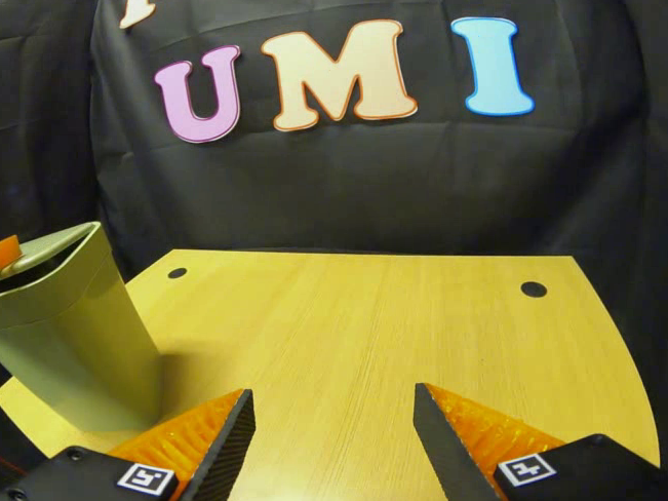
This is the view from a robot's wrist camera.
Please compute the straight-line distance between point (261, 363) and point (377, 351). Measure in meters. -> Roughly 0.171 metres
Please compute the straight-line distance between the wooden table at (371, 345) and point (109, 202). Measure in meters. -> Roughly 1.110 metres
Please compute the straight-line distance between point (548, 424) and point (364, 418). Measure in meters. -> Roughly 0.231 metres
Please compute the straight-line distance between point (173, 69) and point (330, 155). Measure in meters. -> Roughly 0.579 metres
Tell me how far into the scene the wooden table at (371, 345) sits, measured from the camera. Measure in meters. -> Roughly 0.476 metres
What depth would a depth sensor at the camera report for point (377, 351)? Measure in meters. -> Roughly 0.463 metres
